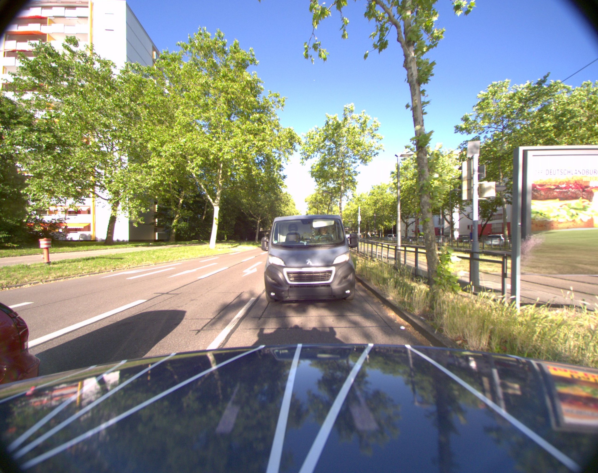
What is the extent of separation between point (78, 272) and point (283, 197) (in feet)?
109

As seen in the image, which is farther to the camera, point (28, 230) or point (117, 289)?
point (28, 230)

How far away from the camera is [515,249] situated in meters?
3.30

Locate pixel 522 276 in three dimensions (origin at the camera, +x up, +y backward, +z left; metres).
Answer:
(-0.57, -3.23, -3.42)

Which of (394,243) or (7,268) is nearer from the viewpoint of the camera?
(7,268)

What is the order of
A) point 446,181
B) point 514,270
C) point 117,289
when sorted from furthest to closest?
1. point 117,289
2. point 446,181
3. point 514,270

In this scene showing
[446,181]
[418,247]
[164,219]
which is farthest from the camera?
[164,219]

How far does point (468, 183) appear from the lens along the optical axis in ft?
18.5

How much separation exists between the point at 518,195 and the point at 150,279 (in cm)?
1171

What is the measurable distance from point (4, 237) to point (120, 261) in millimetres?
7377

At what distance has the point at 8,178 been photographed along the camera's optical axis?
13.8 m

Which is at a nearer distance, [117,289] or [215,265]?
[117,289]

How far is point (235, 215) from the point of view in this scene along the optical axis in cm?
4777

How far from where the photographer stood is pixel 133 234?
35.9 meters

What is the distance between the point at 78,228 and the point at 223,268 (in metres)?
40.6

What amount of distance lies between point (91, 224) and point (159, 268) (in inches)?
1423

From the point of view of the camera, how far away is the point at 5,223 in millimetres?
13424

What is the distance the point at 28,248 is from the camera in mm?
14424

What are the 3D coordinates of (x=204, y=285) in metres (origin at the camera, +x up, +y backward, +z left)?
(-1.74, -7.89, 3.60)

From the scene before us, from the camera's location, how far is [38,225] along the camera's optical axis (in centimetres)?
1482

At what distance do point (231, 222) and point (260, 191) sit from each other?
1917cm

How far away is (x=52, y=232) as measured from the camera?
16.6 m

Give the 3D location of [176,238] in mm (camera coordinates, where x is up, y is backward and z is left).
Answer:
(39, -34668, 20370)
